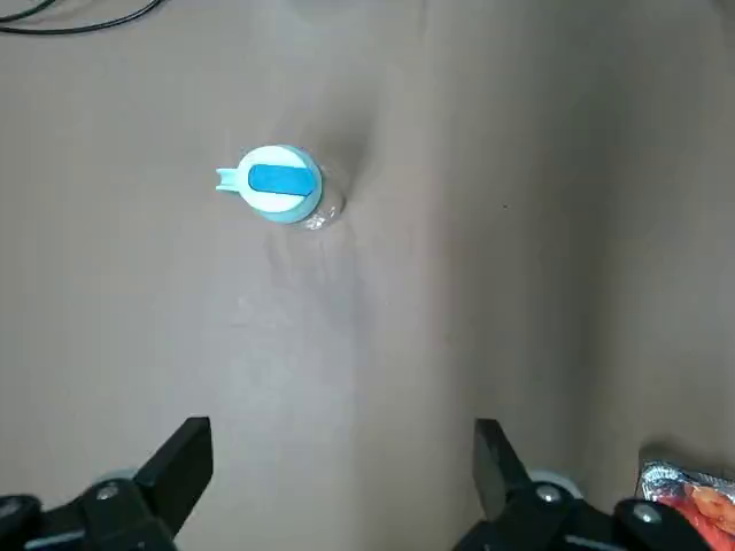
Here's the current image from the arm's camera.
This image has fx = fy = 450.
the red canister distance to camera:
no red canister visible
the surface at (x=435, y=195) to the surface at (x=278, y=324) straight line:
254 mm
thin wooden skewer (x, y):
not found
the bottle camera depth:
354 mm
